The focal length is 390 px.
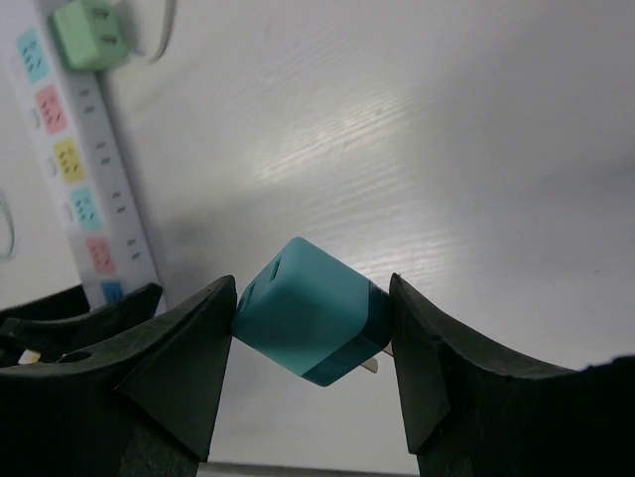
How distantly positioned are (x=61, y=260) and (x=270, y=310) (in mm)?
416

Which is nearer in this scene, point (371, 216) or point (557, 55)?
point (557, 55)

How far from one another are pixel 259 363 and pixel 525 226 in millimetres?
239

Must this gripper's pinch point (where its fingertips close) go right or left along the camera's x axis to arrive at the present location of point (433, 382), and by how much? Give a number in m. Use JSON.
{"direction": "right", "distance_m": 0.027}

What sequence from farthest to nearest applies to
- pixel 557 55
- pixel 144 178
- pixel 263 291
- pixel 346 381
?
pixel 144 178
pixel 346 381
pixel 557 55
pixel 263 291

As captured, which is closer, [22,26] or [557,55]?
[557,55]

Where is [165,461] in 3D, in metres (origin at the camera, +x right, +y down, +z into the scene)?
(-0.034, 0.048, 0.083)

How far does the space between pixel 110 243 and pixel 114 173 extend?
0.061m

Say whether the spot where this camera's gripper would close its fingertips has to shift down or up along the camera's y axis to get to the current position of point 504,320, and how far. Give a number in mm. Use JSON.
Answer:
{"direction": "down", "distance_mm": 32}

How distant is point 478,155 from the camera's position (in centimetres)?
21.3

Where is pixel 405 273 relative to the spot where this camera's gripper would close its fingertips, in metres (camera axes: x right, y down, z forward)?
(0.057, 0.006, 0.103)

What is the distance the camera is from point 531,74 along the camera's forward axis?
192mm

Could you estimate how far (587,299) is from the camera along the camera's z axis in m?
0.209

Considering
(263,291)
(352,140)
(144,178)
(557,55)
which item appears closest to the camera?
(263,291)

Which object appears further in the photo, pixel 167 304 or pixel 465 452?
pixel 167 304

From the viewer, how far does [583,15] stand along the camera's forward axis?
177 millimetres

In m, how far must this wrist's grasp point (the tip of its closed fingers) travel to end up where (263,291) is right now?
0.025

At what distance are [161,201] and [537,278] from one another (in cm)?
29.1

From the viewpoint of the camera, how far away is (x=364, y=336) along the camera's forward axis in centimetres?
12.8

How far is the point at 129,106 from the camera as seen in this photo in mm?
320

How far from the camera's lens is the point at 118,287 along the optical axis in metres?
0.345

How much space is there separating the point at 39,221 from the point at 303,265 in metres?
0.438

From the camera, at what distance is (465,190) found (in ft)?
0.726

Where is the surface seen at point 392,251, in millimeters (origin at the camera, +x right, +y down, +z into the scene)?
(43, 10, 252)

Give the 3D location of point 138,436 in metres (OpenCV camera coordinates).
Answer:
(-0.034, 0.037, 0.071)

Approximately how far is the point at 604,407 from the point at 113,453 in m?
0.073

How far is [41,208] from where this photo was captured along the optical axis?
1.388ft
